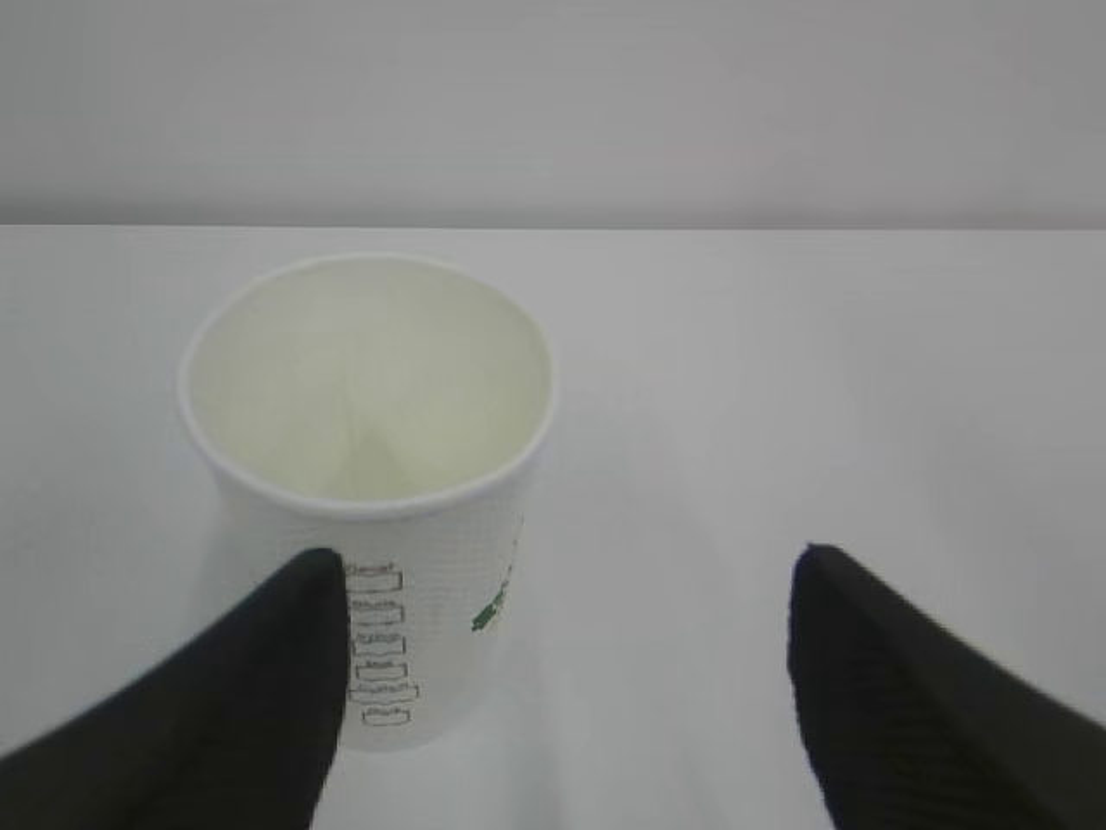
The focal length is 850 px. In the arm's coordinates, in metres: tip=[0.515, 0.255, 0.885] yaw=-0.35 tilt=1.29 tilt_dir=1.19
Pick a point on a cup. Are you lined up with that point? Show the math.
Cup: pixel (374, 483)
Spot straight below the gripper: below the image
Offset right in the image ≈ -0.048 m
Offset up in the image ≈ 0.112 m
Image right, in the arm's axes = (cos(yaw), sin(yaw)) = (cos(-0.35), sin(-0.35)) = (0.939, -0.343)
Image up, in the arm's axes = (-sin(yaw), cos(yaw)) = (0.343, 0.939)
Move = offset right × image right + offset up × image up = -0.048 × (0.939, -0.343) + 0.112 × (0.343, 0.939) = (-0.007, 0.122) m
Goal = tip + move = (0.515, 0.255) + (-0.007, 0.122) = (0.508, 0.377) m
Length of the move = √((-0.007)² + 0.122²) = 0.122 m
Lined up (within 0.02 m)? 0.122 ≥ 0.02, so no
